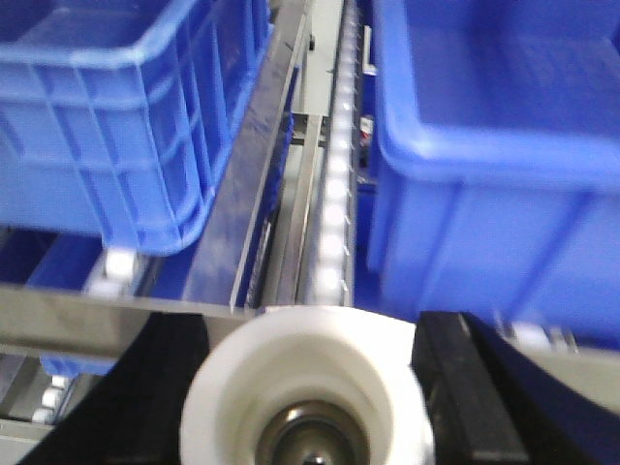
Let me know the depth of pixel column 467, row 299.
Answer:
Approx. 13.6 in.
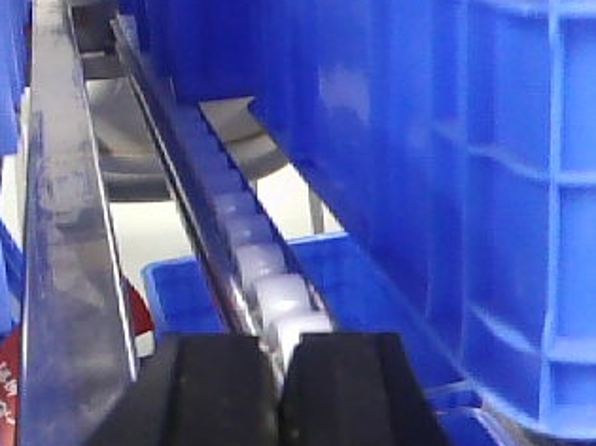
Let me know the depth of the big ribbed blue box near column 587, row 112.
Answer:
Approx. 10.4 in.
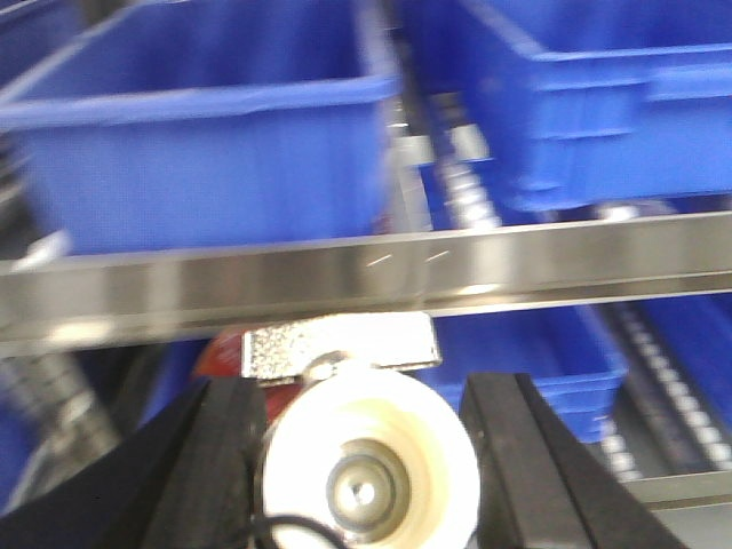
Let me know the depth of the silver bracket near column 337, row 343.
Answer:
Approx. 5.3 in.
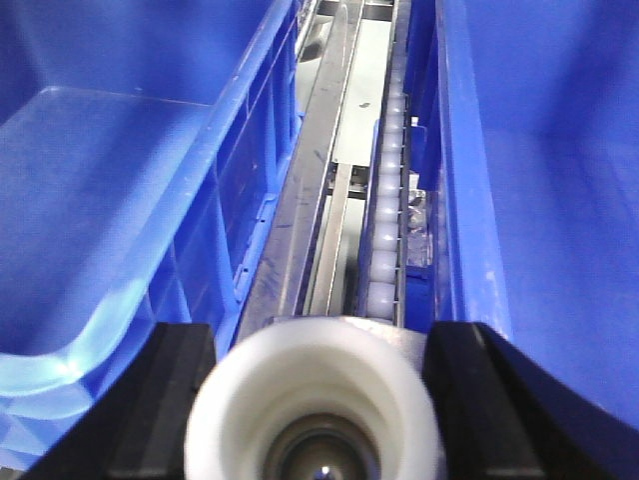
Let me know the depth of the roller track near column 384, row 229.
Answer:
Approx. 18.3 in.
